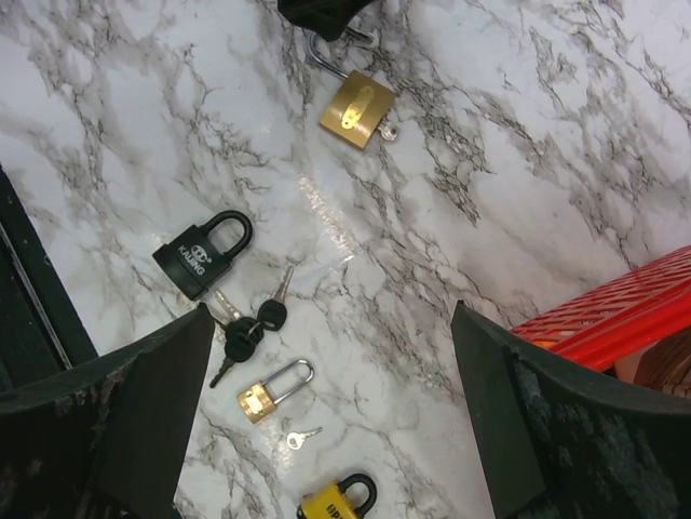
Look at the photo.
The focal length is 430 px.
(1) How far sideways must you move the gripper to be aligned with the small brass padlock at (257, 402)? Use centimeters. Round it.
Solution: left by 8 cm
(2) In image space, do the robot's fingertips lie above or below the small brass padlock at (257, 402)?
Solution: above
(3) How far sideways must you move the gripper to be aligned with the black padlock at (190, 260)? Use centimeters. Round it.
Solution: left by 13 cm
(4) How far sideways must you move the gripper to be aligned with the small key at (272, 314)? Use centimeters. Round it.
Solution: left by 6 cm
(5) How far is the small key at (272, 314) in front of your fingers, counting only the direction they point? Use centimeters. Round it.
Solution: 14 cm
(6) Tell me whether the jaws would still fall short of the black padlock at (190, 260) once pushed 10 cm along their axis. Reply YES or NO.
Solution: YES
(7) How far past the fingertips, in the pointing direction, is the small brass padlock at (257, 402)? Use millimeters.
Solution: 70 mm
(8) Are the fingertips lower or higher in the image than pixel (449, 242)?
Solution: lower
